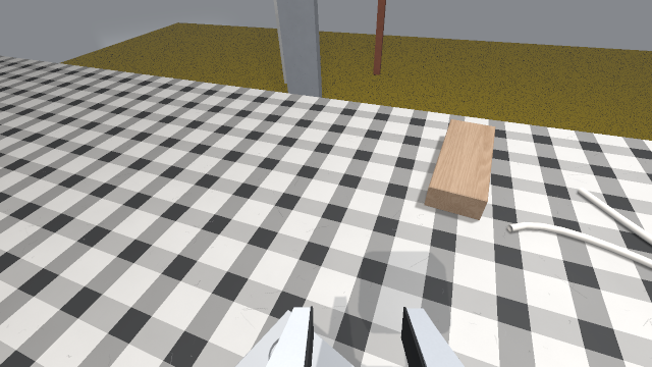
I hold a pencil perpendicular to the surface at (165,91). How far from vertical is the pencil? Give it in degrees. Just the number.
0
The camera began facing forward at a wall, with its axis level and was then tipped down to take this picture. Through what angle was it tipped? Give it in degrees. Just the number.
40
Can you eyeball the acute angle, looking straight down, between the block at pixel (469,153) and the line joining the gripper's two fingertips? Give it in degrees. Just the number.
66
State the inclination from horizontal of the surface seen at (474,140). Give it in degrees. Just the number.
0
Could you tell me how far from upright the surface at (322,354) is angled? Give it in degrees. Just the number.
90
